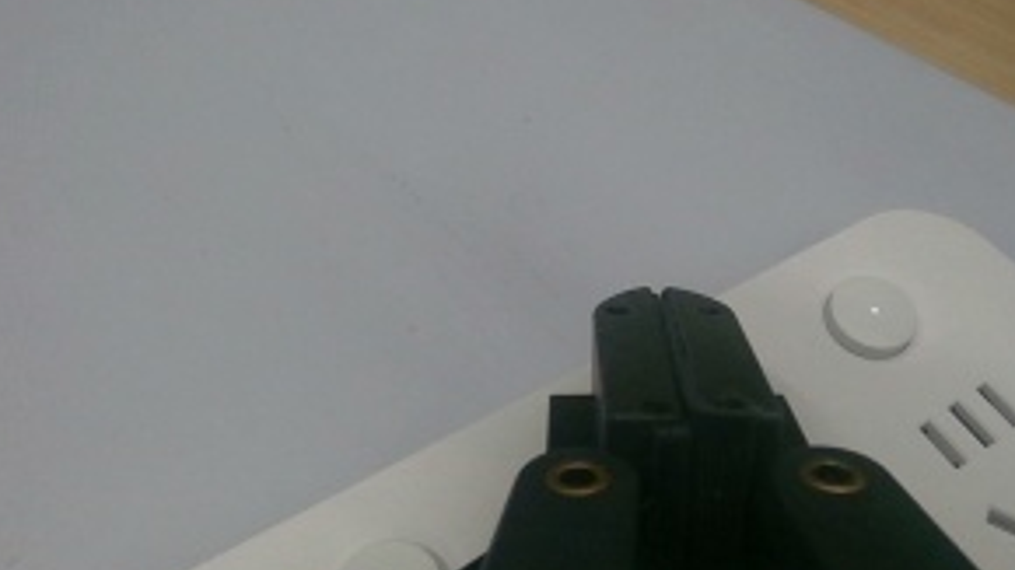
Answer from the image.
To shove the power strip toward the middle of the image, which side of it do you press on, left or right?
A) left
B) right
B)
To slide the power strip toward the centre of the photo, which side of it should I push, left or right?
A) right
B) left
A)
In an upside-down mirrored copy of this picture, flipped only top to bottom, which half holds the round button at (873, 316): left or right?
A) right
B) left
A)
